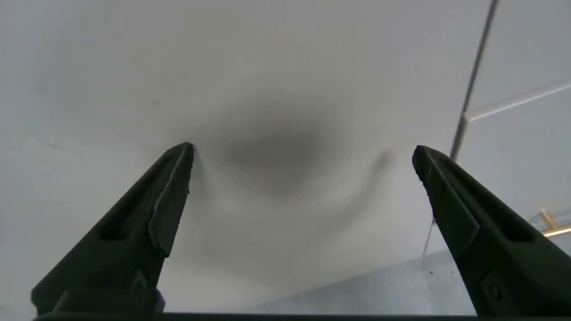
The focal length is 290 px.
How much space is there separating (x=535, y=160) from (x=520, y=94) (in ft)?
0.370

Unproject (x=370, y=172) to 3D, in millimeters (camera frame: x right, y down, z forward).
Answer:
(60, 9, 202)

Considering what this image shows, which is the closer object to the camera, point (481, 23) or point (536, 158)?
point (481, 23)

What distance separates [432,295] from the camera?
1.846 ft

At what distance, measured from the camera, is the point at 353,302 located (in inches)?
24.09

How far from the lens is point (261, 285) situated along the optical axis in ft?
1.406

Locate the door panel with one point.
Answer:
(285, 80)

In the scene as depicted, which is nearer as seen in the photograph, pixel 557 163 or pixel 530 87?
pixel 530 87

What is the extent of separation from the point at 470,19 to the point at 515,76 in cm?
5.4

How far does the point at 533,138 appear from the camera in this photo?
0.203m

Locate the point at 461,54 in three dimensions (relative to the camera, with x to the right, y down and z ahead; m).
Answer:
(0.080, -0.047, 0.131)

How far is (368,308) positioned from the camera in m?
0.595

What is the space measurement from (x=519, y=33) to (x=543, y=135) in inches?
4.74

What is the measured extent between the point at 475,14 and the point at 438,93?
0.042 meters

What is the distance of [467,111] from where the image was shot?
6.53 inches

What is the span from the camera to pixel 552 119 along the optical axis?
18.6cm

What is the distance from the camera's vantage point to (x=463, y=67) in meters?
0.137

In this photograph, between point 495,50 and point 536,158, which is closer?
point 495,50
